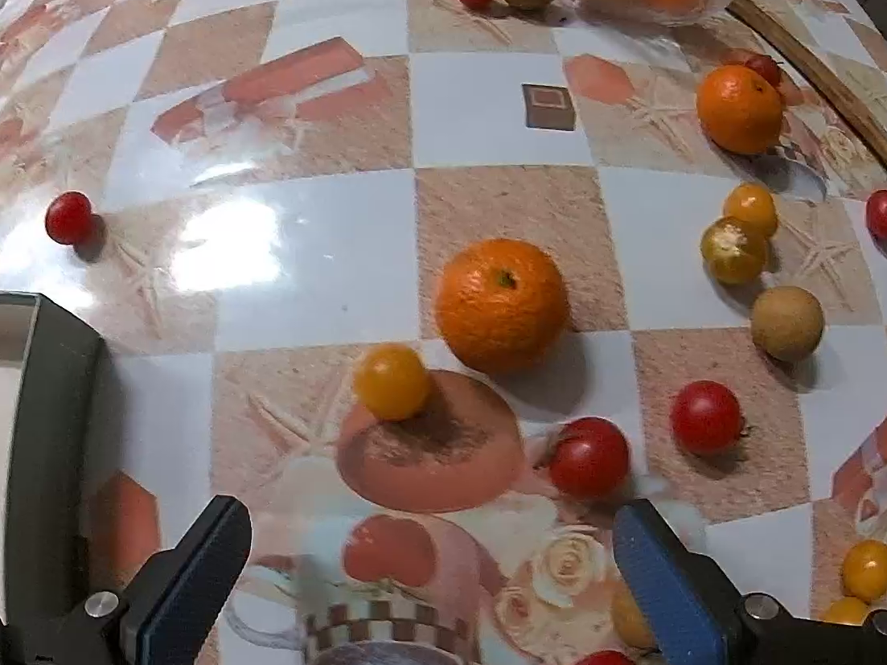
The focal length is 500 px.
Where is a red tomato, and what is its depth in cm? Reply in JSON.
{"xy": [589, 457], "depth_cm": 11.8}
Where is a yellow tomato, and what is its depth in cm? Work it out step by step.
Pixel: (392, 381)
Opposite edges: (371, 347), (410, 418)
Span in pixels = sqrt((410 - 371)^2 + (418 - 347)^2) = 81 px
True span: about 2.1 cm
Distance = focal length * true span / span in pixels = 500 * 2.1 / 81 = 13.0 cm
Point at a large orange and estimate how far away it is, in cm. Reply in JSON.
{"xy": [501, 305], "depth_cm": 11.9}
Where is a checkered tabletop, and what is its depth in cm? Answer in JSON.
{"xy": [336, 267], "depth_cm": 15.4}
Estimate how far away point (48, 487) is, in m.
0.118
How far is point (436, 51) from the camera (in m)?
0.180
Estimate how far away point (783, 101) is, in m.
0.176
